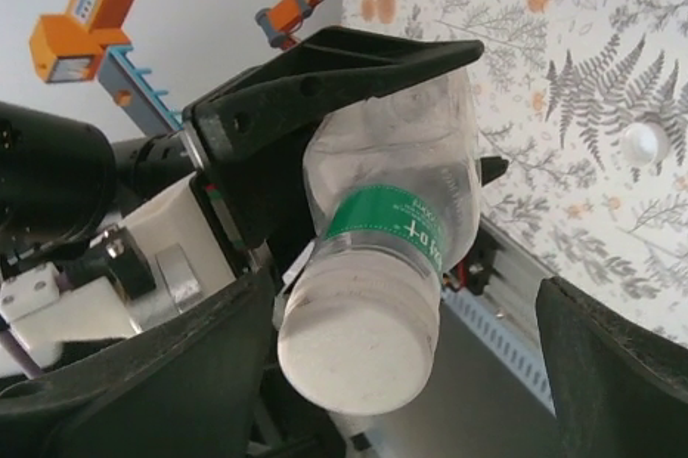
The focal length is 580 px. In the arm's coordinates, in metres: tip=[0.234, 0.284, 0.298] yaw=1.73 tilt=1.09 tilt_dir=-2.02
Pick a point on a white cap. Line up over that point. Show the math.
White cap: pixel (360, 353)
Going straight down, the gripper lands at: (403, 285)
Gap right in the image ~ 0.005 m (measured parallel to the ground, though from here the point appears left of the landing spot)
Gap up in the image ~ -0.012 m
Image right, in the arm's axes = (cos(yaw), sin(yaw)) = (cos(1.73), sin(1.73)) = (-0.159, 0.987)
Image up, in the arm's axes = (-sin(yaw), cos(yaw)) = (-0.987, -0.159)
Move = gap right * image right + gap up * image up = 0.005 * (-0.159, 0.987) + (-0.012) * (-0.987, -0.159) = (0.011, 0.007) m
Target = tip + move = (0.234, 0.284) + (0.011, 0.007) = (0.245, 0.291) m
Length of the move = sqrt(0.011**2 + 0.007**2) = 0.013 m
Lined up before moving (within 0.02 m)? 0.013 < 0.02, so yes
